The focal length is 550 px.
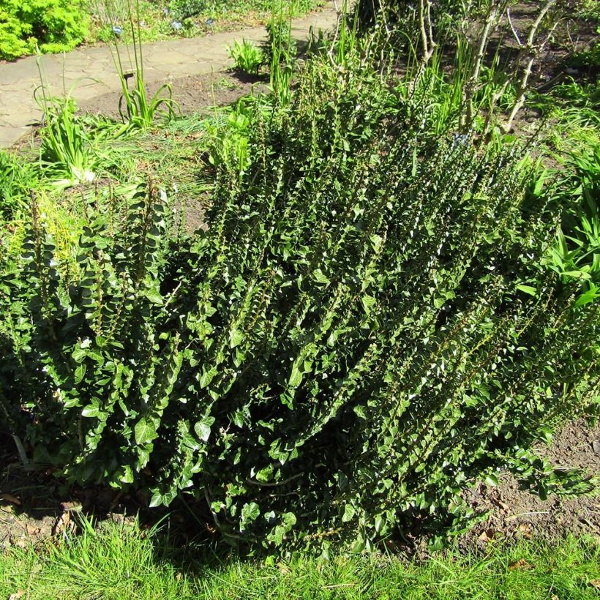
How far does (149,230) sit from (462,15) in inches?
185

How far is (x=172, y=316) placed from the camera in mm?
2236

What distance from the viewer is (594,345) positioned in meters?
2.85

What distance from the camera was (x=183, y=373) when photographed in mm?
2029

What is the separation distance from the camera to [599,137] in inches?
200

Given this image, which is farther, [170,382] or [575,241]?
[575,241]

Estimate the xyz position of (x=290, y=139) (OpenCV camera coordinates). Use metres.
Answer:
(-0.05, -0.87, 2.95)

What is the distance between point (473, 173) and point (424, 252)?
79 cm

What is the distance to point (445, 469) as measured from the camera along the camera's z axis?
221cm

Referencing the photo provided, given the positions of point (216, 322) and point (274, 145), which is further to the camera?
point (274, 145)

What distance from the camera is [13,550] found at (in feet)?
7.55

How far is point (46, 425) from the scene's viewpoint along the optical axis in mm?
2322

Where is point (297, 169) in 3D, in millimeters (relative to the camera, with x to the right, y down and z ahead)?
(-14, -710, 2975)

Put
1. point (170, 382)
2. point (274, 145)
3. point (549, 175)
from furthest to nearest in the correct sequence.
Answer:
point (549, 175)
point (274, 145)
point (170, 382)

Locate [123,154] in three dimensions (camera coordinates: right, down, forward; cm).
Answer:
(-152, -125, 470)

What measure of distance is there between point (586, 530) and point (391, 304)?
141 centimetres

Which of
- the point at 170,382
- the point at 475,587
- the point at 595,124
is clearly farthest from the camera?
the point at 595,124

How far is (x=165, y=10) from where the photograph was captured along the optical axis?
9.53 metres

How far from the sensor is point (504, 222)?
2.75 m

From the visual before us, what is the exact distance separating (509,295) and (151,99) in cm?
418

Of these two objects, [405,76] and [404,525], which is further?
[405,76]

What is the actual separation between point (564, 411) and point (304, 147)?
5.96 ft

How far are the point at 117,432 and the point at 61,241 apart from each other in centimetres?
114
